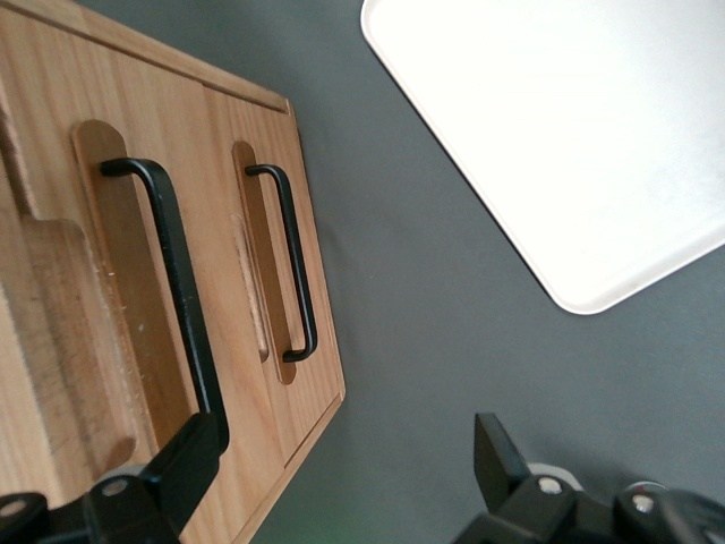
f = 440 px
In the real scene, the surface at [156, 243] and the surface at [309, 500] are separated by 45.8 cm, point to point.
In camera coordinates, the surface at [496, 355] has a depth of 46.5 cm.
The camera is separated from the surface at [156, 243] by 24.3 cm.
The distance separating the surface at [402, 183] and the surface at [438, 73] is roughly 11.1 cm.
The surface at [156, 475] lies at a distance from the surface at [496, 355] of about 40.7 cm.
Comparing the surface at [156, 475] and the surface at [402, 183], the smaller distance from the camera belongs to the surface at [156, 475].
